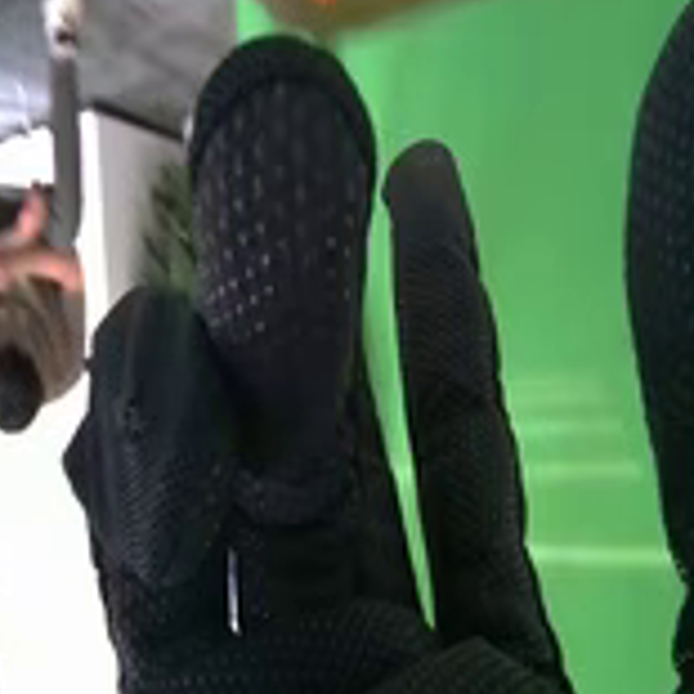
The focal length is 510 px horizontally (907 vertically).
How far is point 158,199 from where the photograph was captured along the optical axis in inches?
113.80

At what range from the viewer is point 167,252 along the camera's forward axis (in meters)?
2.835

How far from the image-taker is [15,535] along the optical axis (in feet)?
9.481

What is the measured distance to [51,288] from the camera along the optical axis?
1.964 m

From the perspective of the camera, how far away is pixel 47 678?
2.859m

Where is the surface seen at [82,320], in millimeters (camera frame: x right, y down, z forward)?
(-1092, -62, 2068)

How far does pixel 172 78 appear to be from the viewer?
99.29 inches

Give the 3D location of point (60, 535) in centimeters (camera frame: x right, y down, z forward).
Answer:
(-161.8, 59.8, 279.6)

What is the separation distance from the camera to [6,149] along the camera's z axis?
274.7 centimetres

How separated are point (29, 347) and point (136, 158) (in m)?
1.069

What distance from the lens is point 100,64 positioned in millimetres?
2342

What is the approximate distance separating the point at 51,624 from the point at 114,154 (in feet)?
5.085

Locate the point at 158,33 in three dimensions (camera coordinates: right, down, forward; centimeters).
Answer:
(-81.6, -76.3, 219.8)

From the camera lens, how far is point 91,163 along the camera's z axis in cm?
258.5
